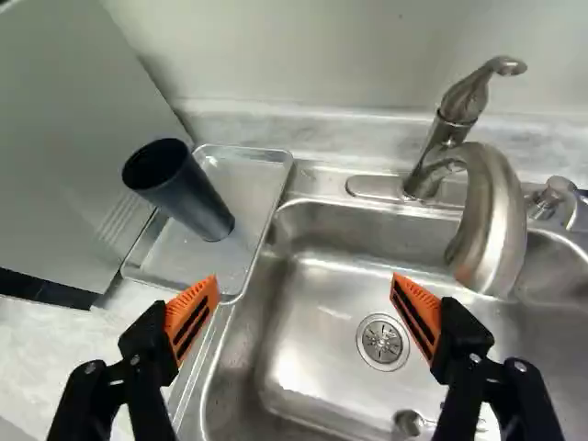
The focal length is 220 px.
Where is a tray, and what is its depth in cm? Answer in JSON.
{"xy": [248, 184], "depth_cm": 46.3}
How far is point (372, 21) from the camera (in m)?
0.293
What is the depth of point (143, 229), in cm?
40.7
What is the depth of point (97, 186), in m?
0.320
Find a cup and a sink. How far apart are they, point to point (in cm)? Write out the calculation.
Cup: at (195, 203), depth ~ 30.7 cm
Sink: at (303, 339), depth ~ 50.5 cm
Offset in the image plane ~ 32.7 cm
Depth offset = 50.5 - 30.7 = 19.8 cm
Total distance = sqrt(offset in the image plane**2 + depth offset**2) = sqrt(32.7**2 + 19.8**2) = 38.2 cm
